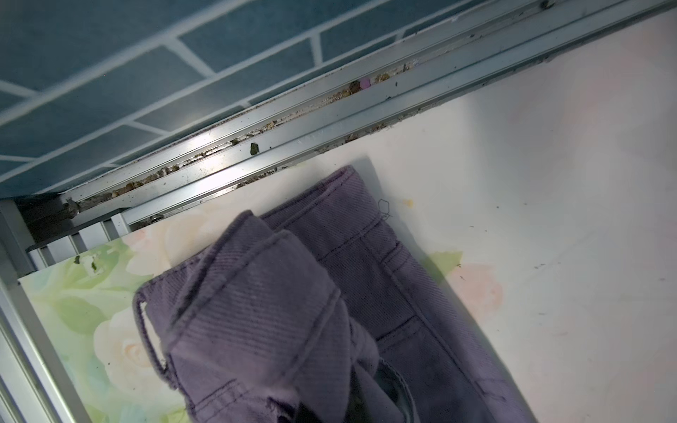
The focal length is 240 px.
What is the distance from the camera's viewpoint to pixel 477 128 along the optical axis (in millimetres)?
145

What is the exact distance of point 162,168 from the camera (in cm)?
19.8

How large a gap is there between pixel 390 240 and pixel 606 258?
139 mm

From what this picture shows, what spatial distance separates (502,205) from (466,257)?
37mm

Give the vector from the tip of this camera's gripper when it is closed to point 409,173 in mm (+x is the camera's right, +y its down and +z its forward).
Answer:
(50, -82, 56)

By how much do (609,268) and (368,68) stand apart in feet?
0.677

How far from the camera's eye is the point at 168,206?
18.0 centimetres

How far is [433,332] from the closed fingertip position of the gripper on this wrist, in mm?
97

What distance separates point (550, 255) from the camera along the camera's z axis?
15.3cm

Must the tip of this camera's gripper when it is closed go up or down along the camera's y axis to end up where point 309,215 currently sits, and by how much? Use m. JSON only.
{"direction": "up", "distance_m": 0.057}

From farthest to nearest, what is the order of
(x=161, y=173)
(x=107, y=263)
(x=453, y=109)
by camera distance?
1. (x=161, y=173)
2. (x=107, y=263)
3. (x=453, y=109)

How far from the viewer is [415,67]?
0.589 feet

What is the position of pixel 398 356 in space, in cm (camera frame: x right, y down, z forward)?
(4.6, 8.3, 16.2)

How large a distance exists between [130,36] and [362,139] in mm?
116

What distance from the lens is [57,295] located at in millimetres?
172

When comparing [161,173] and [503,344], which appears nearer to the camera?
[503,344]

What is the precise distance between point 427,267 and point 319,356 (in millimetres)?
107

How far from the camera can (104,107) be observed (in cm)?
12.9

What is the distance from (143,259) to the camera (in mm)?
165

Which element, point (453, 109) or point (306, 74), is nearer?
point (453, 109)

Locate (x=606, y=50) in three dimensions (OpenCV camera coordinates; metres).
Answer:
(0.158, -0.095, 0.137)

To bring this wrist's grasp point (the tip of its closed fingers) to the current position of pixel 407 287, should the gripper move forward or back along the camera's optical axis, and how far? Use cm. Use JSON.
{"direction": "forward", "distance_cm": 6.2}

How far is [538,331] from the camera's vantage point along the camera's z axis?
16.0cm

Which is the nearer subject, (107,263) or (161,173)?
(107,263)

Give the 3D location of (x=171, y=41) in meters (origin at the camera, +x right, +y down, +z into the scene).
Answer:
(-0.071, -0.077, 0.105)

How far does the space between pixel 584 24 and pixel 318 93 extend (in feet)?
0.598

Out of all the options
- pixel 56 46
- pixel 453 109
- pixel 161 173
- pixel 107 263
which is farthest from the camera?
pixel 161 173
